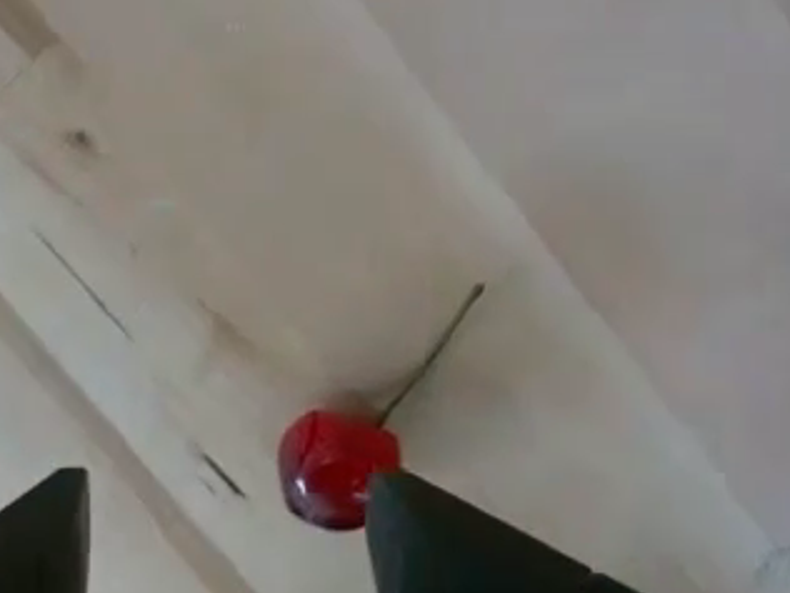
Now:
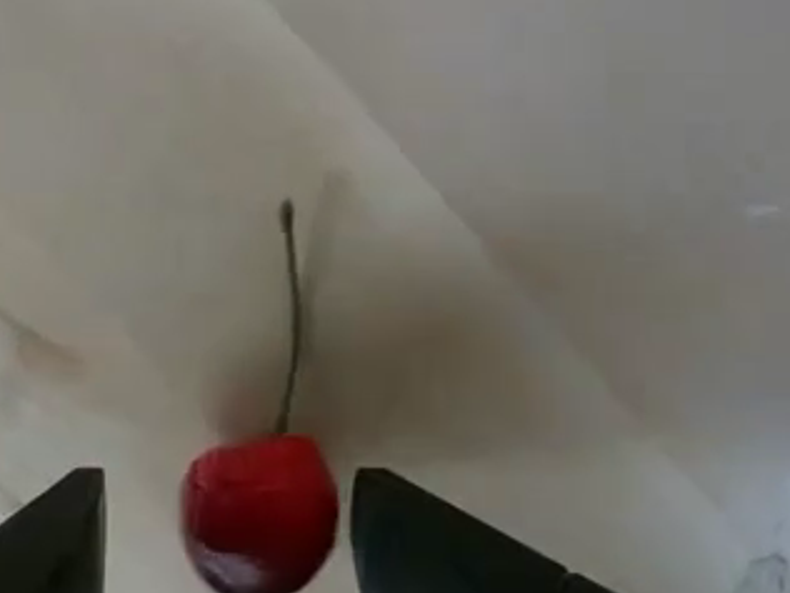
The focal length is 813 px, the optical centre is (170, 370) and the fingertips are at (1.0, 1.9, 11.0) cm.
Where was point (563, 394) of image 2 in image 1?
[635, 414]
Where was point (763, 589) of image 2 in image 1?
[780, 572]
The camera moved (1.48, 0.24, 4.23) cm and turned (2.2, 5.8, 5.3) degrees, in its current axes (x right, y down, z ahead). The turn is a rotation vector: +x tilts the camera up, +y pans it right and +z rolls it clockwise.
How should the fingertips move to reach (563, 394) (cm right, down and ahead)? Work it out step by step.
Same point in image 1: (635, 414)
Lens distortion: small, but the shift is too small to rely on once the turn is undone
Estimated depth ~ 11.6 cm
Right of the camera = (x - centre x) * depth / focal length = (563 - 170) * 11.6 / 813 = 5.6 cm
Down from the camera = (y - centre y) * depth / focal length = (394 - 370) * 11.6 / 813 = 0.3 cm
Offset = (right, down, depth) - fingertips = (5.6, 0.3, 11.6) - (1.0, 1.9, 11.0) = (4.6, -1.6, 0.6) cm
Is that point where the fingertips would close? maybe
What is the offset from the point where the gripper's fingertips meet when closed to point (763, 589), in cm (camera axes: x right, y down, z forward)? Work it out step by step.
Same point in image 1: (780, 572)
Lens distortion: small
With the camera's turn undone = (780, 572) rotated by (-2.2, -5.8, -5.3) degrees = (681, 540)
Parallax in x = 681 - 763 = -82 px
Pixels from centre = 681 - 170 = 511 px
Depth = (focal length * move right - pixels from centre * move ahead) / parallax = (813 * 1.48 - 511 * 4.23) / (-82) = (1203.24 - 2161.53) / (-82) = -958.29 / (-82) = 11.7 cm
Right of the camera ~ 8.7 cm
Down from the camera ~ 3.2 cm
Offset = (right, down, depth) - fingertips = (8.7, 3.2, 11.7) - (1.0, 1.9, 11.0) = (7.7, 1.3, 0.7) cm
Is that point where the fingertips would close? no
